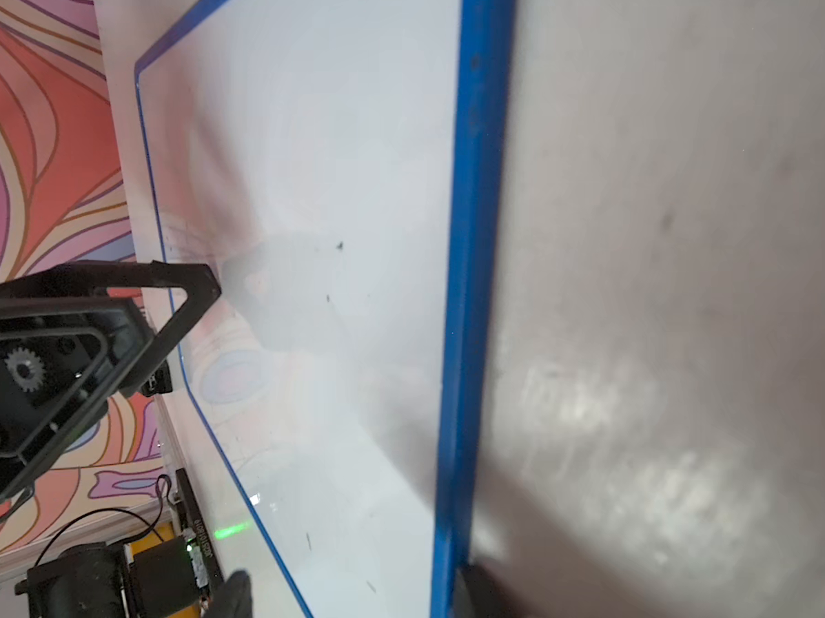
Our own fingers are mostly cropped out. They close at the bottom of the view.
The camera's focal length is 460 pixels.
Query: to point at the blue-rimmed whiteboard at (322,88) how must the gripper move in left right and up down
Report lengths in centimeters.
Result: Left by 0.9 centimetres / up by 8.7 centimetres
Query: How much further along its pointing direction must the tool tip go to reach the level of the blue-rimmed whiteboard, in centimeters?
Result: 4.9 centimetres
